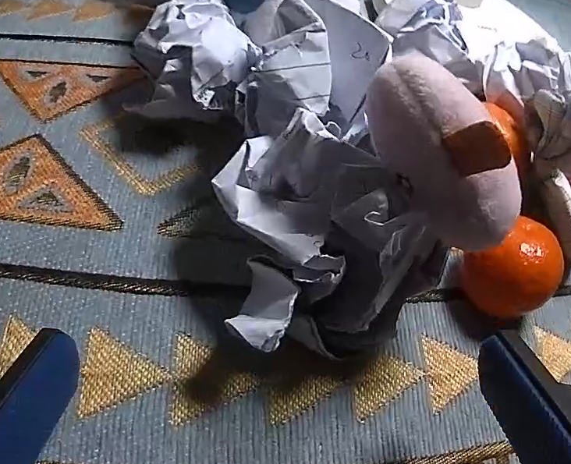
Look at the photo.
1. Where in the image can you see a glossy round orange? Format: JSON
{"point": [512, 265]}
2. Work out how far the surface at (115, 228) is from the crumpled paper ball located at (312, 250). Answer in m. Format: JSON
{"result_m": 0.073}
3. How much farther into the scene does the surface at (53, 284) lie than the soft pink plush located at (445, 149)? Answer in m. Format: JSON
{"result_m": 0.037}
